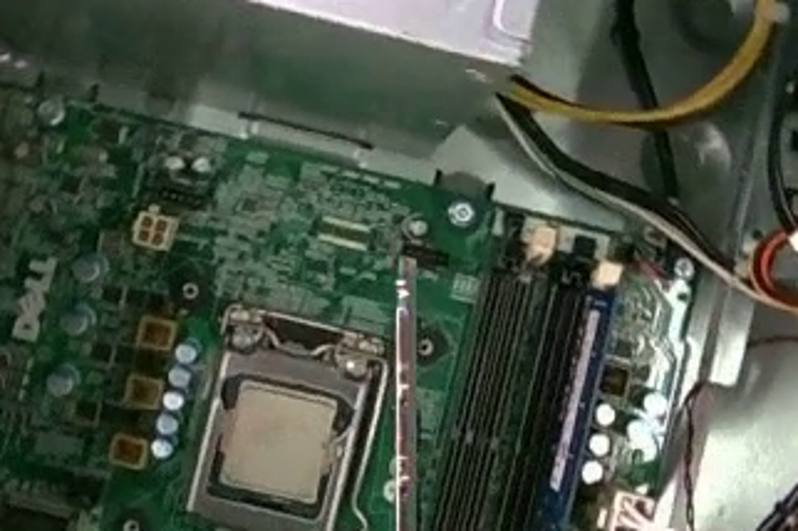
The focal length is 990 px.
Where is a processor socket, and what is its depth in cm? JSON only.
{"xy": [298, 385], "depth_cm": 30.1}
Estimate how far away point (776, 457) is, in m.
0.327
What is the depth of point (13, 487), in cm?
30.1
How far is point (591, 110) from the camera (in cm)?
28.0
